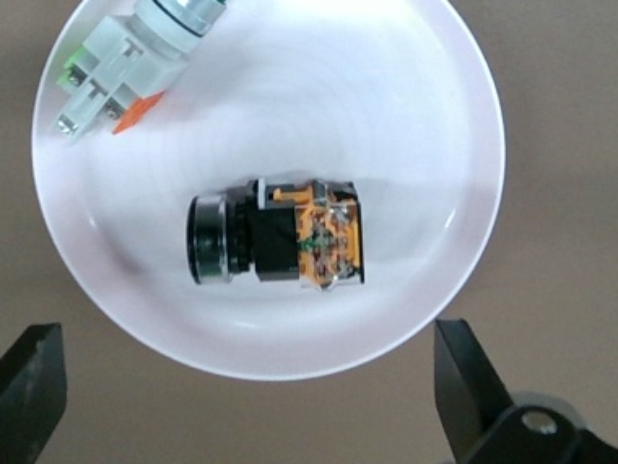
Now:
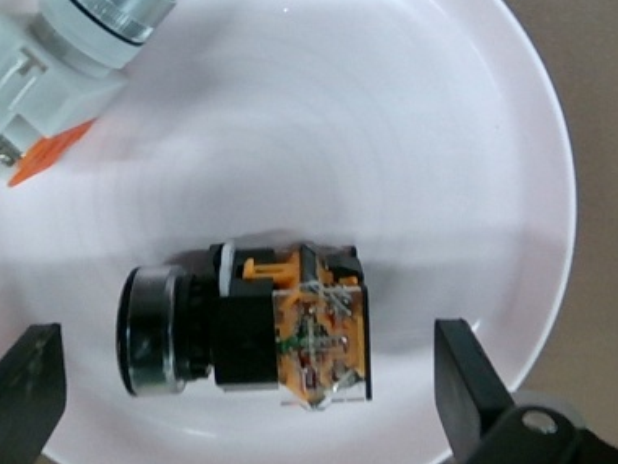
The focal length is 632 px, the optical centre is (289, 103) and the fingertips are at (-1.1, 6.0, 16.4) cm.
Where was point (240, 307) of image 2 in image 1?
[272, 216]
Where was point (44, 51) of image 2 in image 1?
[139, 40]
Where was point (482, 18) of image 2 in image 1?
[438, 17]
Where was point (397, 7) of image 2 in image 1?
[381, 10]
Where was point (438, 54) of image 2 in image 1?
[409, 43]
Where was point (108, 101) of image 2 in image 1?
[175, 78]
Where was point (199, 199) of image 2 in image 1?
[240, 147]
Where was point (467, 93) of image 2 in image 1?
[430, 71]
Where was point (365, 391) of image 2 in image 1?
[359, 278]
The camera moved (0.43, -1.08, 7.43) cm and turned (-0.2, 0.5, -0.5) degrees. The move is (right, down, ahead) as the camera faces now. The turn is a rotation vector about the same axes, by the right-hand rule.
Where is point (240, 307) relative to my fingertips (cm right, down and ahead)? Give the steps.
In image 1: (272, 216)
Lens distortion: small
Corrected for the turn = (272, 216) rotated by (0.2, -0.5, 0.5) degrees = (266, 214)
Disparity in y = 214 − 307 = -93 px
Pixels from centre = 214 − 103 = 111 px
Depth = (focal length × move down − pixels from centre × move ahead) ÷ disparity = (632 × (-1.08) − 111 × 7.43) ÷ (-93) = (-682.56 − 824.73) ÷ (-93) = -1507.29 ÷ (-93) = 16.2 cm
Right of the camera = (x − centre x) × depth ÷ focal length = (240 − 289) × 16.2 ÷ 632 = -1.3 cm
Down from the camera = (y − centre y) × depth ÷ focal length = (307 − 103) × 16.2 ÷ 632 = 5.2 cm
Offset = (right, down, depth) − fingertips = (-1.3, 5.2, 16.2) − (-1.1, 6.0, 16.4) = (-0.2, -0.8, -0.2) cm
Between the fingers? yes
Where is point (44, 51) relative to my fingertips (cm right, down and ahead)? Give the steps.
In image 1: (139, 40)
Lens distortion: small
Corrected for the turn = (139, 40) rotated by (0.2, -0.5, 0.5) degrees = (134, 36)
Disparity in x = 134 − 44 = 90 px
Pixels from centre = 134 − 289 = -155 px
Depth = (focal length × move right − pixels from centre × move ahead) ÷ disparity = (632 × 0.43 − (-155) × 7.43) ÷ 90 = (271.76 − (-1151.65)) ÷ 90 = 1423.41 ÷ 90 = 15.8 cm
Right of the camera = (x − centre x) × depth ÷ focal length = (44 − 289) × 15.8 ÷ 632 = -6.1 cm
Down from the camera = (y − centre y) × depth ÷ focal length = (51 − 103) × 15.8 ÷ 632 = -1.3 cm
Offset = (right, down, depth) − fingertips = (-6.1, -1.3, 15.8) − (-1.1, 6.0, 16.4) = (-5.0, -7.3, -0.6) cm
Between the fingers? no
